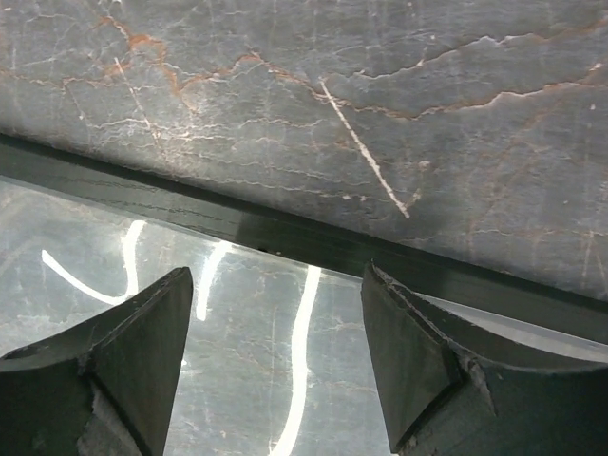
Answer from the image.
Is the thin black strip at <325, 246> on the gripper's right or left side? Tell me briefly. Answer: Confirmed: right.
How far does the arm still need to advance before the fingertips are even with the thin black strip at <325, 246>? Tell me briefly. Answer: 3.0 cm.
